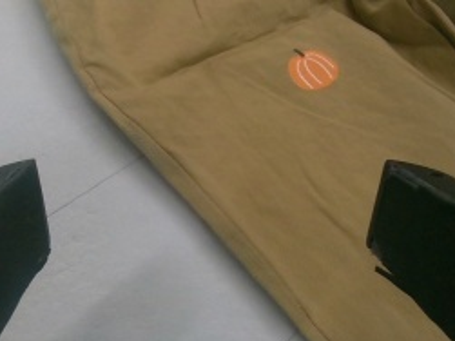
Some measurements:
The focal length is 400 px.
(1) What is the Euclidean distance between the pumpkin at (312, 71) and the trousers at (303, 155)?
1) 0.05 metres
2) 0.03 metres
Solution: 1
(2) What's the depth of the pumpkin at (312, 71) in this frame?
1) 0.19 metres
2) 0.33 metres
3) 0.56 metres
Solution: 1
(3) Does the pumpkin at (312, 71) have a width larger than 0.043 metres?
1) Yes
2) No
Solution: 2
